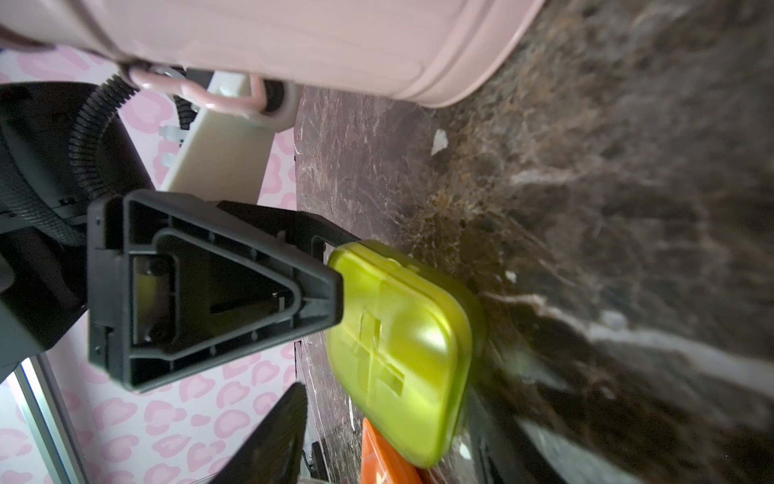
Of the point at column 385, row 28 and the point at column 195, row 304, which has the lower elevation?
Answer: the point at column 385, row 28
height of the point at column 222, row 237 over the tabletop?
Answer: 7.9 centimeters
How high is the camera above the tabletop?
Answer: 7.0 centimeters
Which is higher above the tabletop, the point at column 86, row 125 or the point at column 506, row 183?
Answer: the point at column 86, row 125
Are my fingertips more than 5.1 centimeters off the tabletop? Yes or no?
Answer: no
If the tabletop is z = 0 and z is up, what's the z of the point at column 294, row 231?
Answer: 4.7 centimeters
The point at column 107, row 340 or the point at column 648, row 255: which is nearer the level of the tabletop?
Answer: the point at column 648, row 255
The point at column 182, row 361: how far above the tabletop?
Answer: 9.5 centimeters
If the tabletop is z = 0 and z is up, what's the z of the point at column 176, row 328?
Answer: 9.7 centimeters
